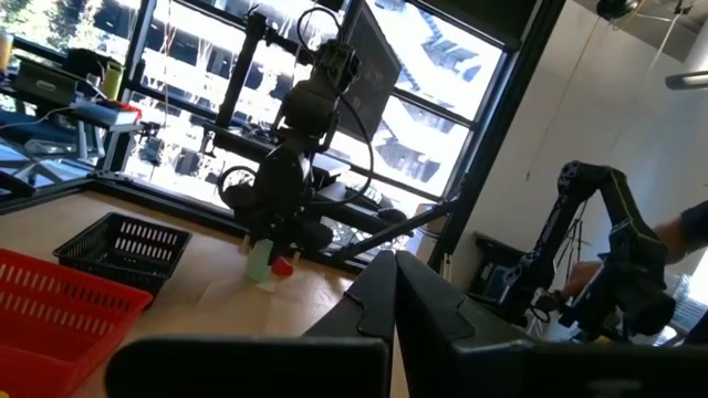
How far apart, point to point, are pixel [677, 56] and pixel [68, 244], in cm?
423.0cm.
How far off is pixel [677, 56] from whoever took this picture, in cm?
302.1cm.
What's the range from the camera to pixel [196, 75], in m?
3.163m.
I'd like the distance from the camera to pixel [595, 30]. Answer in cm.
293.2cm.
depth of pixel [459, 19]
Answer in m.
3.290m.
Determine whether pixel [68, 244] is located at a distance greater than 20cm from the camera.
Yes.
